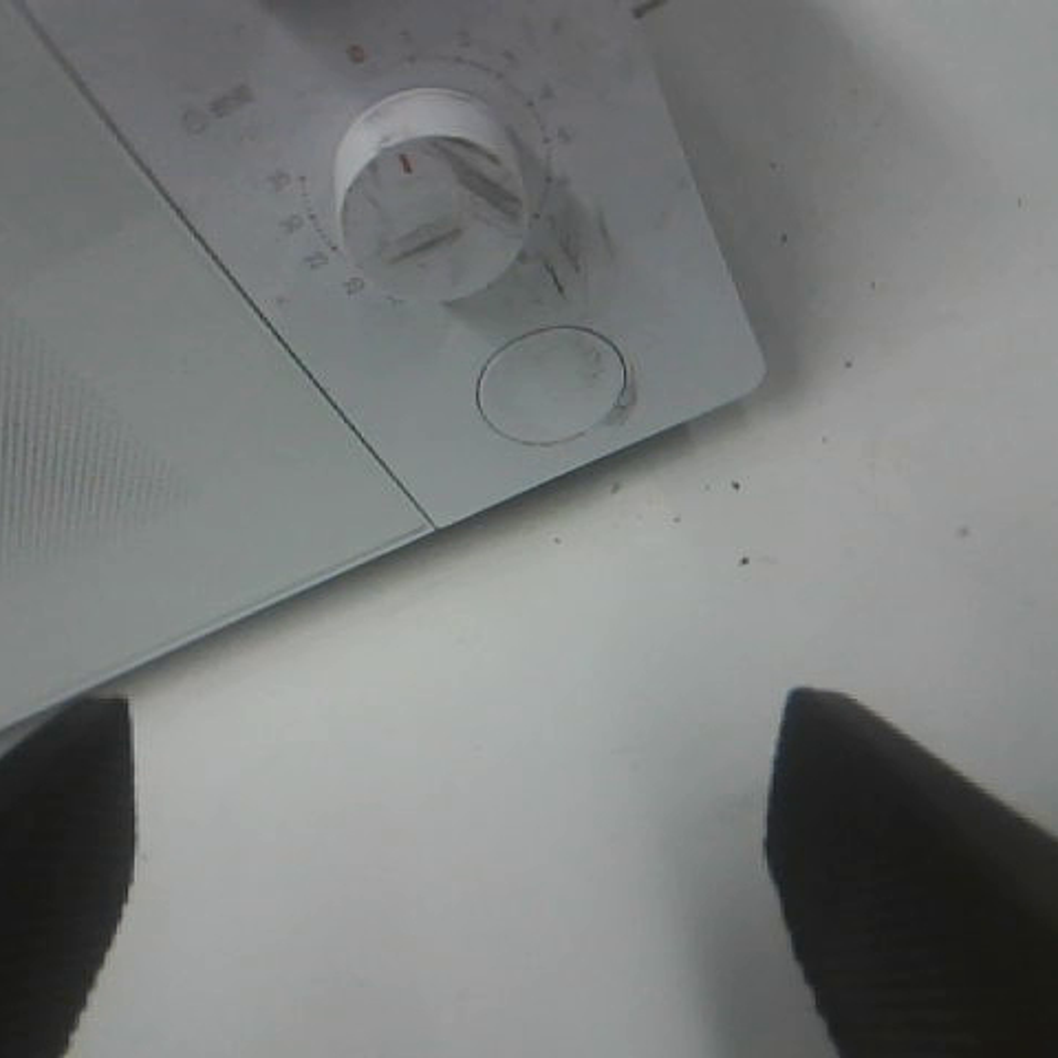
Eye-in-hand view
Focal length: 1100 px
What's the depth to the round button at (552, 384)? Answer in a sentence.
The range from the camera to the round button at (552, 384) is 25.9 centimeters.
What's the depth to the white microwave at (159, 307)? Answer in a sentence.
The range from the camera to the white microwave at (159, 307) is 23.3 centimeters.
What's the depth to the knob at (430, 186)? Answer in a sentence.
The range from the camera to the knob at (430, 186) is 20.2 centimeters.
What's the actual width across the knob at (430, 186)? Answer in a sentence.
The knob at (430, 186) is approximately 3.5 centimeters in width.
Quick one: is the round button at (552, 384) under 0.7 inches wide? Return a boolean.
False
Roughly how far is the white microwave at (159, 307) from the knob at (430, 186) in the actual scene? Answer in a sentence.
The distance separating the white microwave at (159, 307) and the knob at (430, 186) is roughly 6.8 centimeters.
